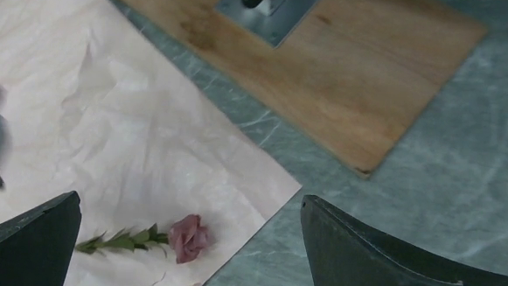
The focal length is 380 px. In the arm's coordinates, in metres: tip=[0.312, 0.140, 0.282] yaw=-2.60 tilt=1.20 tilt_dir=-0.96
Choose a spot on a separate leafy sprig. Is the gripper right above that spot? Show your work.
Separate leafy sprig: at (148, 238)
Where the gripper would land: (242, 250)
Gap right in the picture ≈ -0.099 m
Gap up in the picture ≈ 0.013 m
Picture right, in the arm's axes = (cos(yaw), sin(yaw)) = (cos(-2.60), sin(-2.60)) = (-0.857, -0.516)
Picture up, in the arm's axes = (-sin(yaw), cos(yaw)) = (0.516, -0.857)
Move = gap right * picture right + gap up * picture up = -0.099 * (-0.857, -0.516) + 0.013 * (0.516, -0.857) = (0.092, 0.040) m
New position = tip + move = (0.312, 0.140) + (0.092, 0.040) = (0.404, 0.180) m
Distance to move = sqrt(0.092^2 + 0.040^2) = 0.100 m
Lined up (within 0.02 m)? 0.100 >= 0.02, so no
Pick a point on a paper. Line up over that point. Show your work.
Paper: at (122, 137)
Where the gripper would land: (242, 250)
Gap right in the picture ≈ -0.140 m
Gap up in the picture ≈ 0.134 m
Picture right, in the arm's axes = (cos(yaw), sin(yaw)) = (cos(-2.60), sin(-2.60)) = (-0.857, -0.516)
Picture up, in the arm's axes = (-sin(yaw), cos(yaw)) = (0.516, -0.857)
Move = gap right * picture right + gap up * picture up = -0.140 * (-0.857, -0.516) + 0.134 * (0.516, -0.857) = (0.189, -0.043) m
New position = tip + move = (0.312, 0.140) + (0.189, -0.043) = (0.501, 0.097) m
Distance to move = sqrt(0.189^2 + (-0.043)^2) = 0.194 m
Lined up before the move (within 0.02 m)? 0.194 >= 0.02, so no
